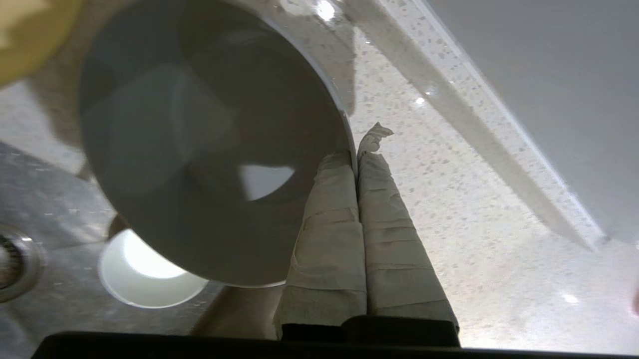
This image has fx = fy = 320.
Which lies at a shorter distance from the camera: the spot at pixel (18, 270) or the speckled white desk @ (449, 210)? The speckled white desk @ (449, 210)
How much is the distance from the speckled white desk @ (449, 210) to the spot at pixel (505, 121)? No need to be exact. About 4 inches
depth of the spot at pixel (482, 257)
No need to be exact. About 12 inches
